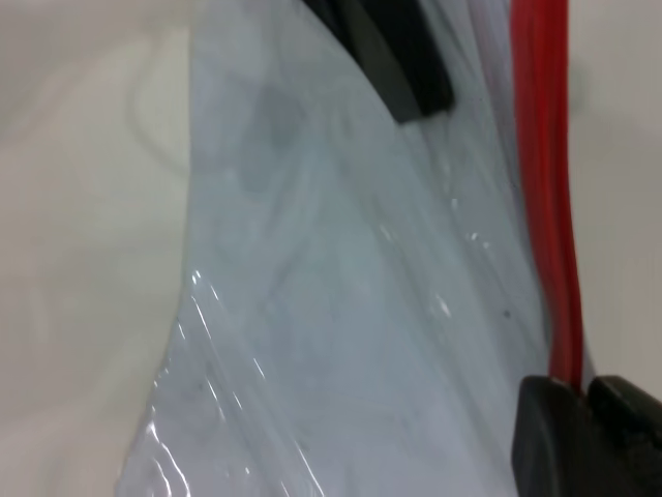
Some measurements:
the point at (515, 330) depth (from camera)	11 inches.
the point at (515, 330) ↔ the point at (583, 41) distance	6 inches.
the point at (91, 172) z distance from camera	14 inches.
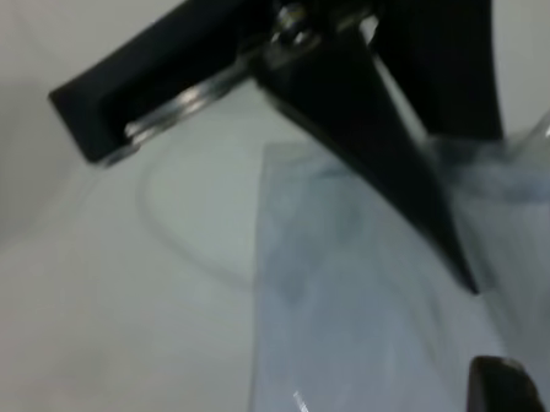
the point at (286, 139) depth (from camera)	16 inches.
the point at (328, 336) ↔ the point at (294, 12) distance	7 inches.
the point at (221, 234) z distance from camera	15 inches.
